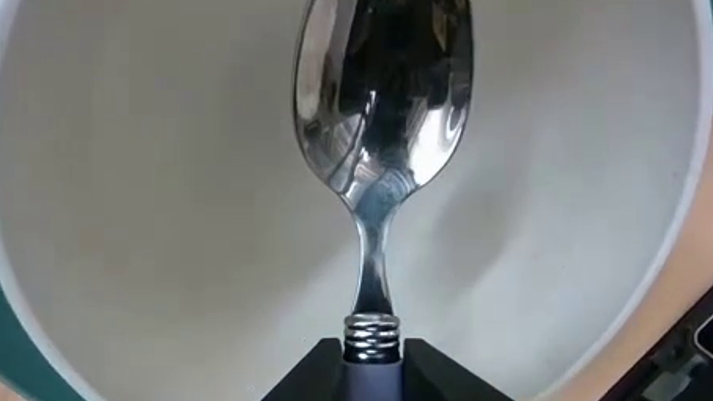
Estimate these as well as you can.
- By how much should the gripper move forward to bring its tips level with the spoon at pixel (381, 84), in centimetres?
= 0.7
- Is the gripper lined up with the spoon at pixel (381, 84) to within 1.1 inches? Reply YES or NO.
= NO
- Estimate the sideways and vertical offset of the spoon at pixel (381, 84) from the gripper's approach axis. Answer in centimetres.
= 0.1 to the left, then 5.7 up
